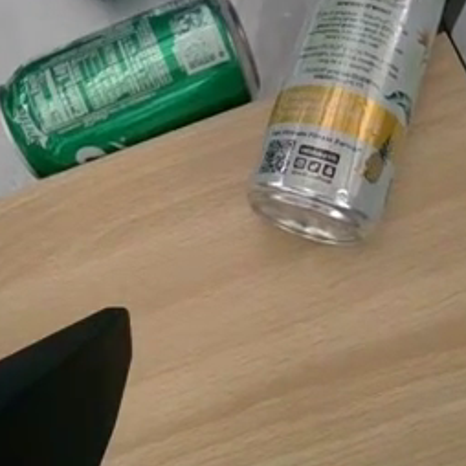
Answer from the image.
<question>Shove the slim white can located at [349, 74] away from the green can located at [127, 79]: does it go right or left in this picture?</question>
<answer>right</answer>
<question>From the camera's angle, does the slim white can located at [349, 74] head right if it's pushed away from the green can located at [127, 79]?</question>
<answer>yes</answer>
